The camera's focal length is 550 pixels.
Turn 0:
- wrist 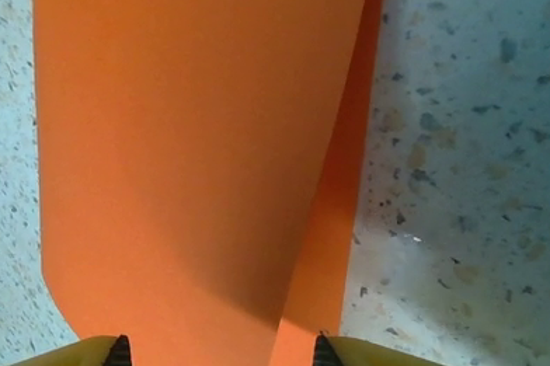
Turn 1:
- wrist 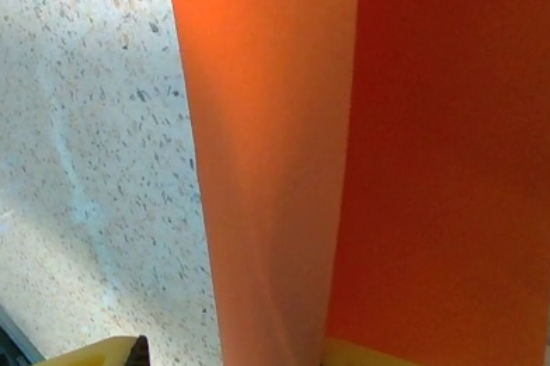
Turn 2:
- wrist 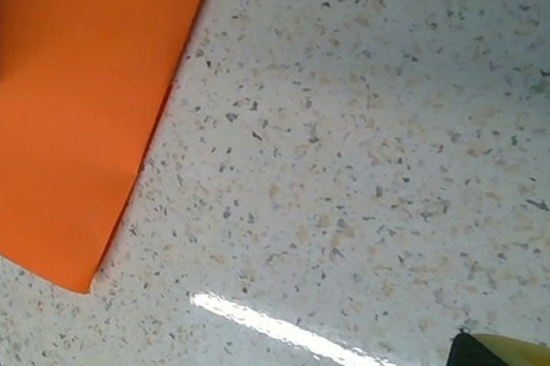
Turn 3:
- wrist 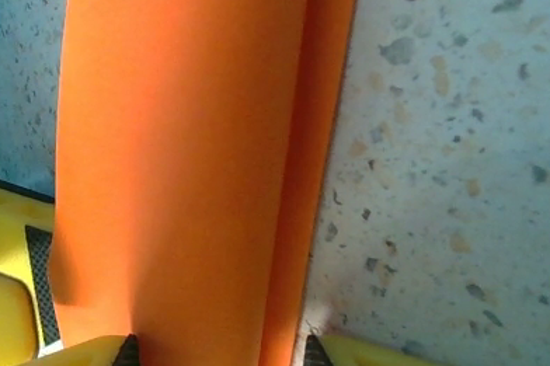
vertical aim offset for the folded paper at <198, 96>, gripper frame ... 4.5 centimeters up
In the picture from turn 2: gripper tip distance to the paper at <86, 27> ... 15.0 centimeters
